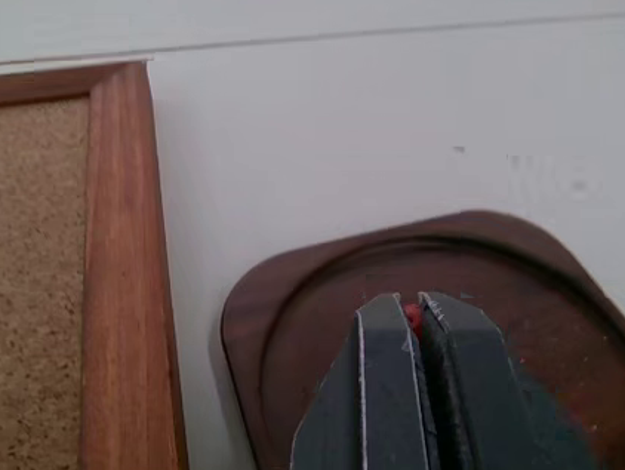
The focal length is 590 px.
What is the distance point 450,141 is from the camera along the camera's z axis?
8.24 inches

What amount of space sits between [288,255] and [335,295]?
0.02m

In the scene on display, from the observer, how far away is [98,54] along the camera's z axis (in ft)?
0.78

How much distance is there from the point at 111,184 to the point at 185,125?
4.7 cm

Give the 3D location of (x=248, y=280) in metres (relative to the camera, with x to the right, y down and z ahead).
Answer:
(-0.016, 0.012, 0.150)

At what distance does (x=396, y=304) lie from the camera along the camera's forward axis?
9.0 centimetres

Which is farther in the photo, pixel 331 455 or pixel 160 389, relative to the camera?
pixel 160 389

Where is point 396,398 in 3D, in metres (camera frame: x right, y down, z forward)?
(0.010, 0.019, 0.067)

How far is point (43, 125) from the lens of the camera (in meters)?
0.19

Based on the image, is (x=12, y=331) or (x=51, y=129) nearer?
(x=12, y=331)

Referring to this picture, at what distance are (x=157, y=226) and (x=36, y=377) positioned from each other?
49 mm

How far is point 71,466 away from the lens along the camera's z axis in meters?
0.11

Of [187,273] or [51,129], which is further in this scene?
[51,129]

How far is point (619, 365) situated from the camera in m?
0.14

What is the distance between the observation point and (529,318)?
0.14m

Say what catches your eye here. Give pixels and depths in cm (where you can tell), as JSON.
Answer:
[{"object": "brown tray", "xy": [584, 363], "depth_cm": 13.5}, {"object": "red pushpin", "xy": [410, 312]}]

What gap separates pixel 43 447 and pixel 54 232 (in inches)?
2.48

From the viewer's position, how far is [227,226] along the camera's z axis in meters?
0.17
